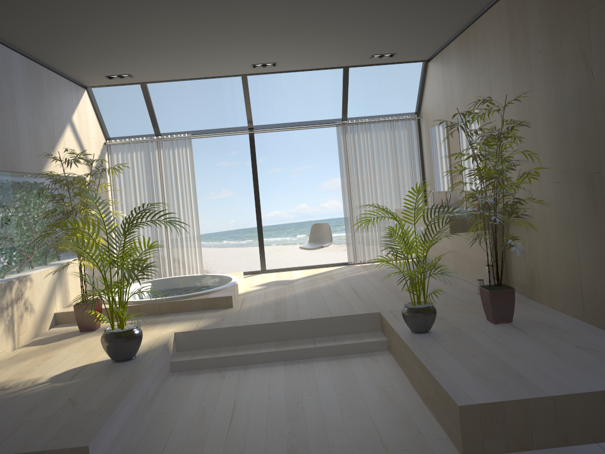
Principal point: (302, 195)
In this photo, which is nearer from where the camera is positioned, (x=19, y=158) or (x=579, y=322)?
(x=579, y=322)

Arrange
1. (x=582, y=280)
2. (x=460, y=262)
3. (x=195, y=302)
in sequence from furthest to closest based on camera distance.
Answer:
1. (x=460, y=262)
2. (x=195, y=302)
3. (x=582, y=280)

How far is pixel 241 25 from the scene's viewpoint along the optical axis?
194 inches

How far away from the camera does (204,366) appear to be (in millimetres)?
4353

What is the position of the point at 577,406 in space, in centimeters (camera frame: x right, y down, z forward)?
(139, 107, 265)

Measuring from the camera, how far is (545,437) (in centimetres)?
264

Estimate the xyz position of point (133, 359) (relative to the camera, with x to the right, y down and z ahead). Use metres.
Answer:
(-1.26, 1.22, 3.92)

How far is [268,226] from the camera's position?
17885 millimetres

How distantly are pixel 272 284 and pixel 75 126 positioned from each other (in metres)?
3.10

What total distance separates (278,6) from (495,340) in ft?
10.5

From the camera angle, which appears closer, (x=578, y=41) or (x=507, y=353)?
(x=507, y=353)

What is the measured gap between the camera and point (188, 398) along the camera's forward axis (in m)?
3.75

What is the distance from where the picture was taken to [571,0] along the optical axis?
3668 millimetres

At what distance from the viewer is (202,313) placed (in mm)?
5310

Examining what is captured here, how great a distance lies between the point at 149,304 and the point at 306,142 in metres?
13.0

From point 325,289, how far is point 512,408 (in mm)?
3413

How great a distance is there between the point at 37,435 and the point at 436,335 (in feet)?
8.60

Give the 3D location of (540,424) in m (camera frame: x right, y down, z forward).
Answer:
(1.20, 1.15, 2.64)

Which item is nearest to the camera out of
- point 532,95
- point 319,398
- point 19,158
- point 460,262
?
point 319,398

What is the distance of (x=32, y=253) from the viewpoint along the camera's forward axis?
510 cm

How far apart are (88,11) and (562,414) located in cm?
433

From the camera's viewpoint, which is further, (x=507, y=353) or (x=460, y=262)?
(x=460, y=262)

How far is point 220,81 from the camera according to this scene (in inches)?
696
